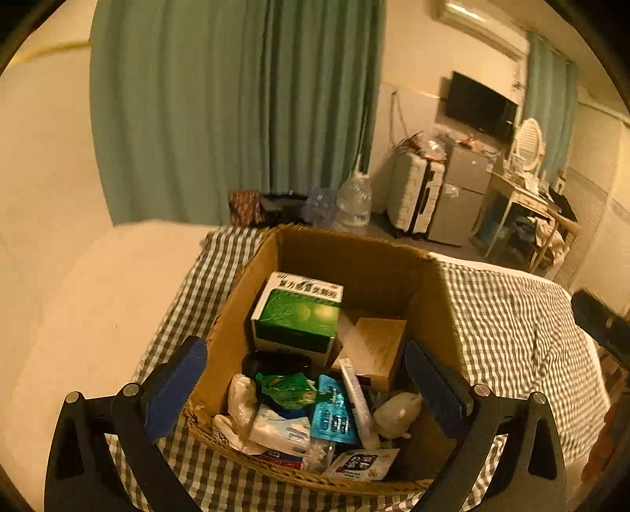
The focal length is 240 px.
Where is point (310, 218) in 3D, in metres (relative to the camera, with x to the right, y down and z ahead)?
(0.026, -0.352, 1.666)

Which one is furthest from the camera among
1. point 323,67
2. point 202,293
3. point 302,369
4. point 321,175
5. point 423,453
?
point 321,175

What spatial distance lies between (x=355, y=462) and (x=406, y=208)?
68.11 inches

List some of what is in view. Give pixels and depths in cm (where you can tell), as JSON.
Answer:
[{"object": "open brown cardboard box", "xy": [354, 252], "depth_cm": 31.7}, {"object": "grey-and-white checked cover", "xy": [512, 327]}, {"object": "slim white tube", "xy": [356, 402], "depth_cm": 22.0}, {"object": "crumpled green foil snack packet", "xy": [291, 390], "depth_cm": 19.3}, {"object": "shiny blue blister pack", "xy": [333, 418], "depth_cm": 20.3}, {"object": "wall-mounted black television", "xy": [478, 104], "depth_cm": 125.1}]

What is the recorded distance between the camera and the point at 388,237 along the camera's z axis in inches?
69.69

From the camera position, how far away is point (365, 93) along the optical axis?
1.519m

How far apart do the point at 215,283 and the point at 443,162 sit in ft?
5.645

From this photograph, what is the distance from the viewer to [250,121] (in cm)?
158.1

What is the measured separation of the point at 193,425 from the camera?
0.482 feet

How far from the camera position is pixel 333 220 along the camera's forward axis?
1.642 m

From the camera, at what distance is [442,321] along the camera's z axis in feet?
0.749

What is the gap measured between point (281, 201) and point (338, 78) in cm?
115.4

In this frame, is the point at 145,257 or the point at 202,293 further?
the point at 145,257

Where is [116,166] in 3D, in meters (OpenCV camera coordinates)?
(-0.601, -0.324, 0.540)

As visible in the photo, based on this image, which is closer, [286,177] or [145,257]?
[145,257]

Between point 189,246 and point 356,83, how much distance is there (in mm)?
1843

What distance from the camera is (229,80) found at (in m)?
1.075

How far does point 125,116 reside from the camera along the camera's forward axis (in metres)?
0.483
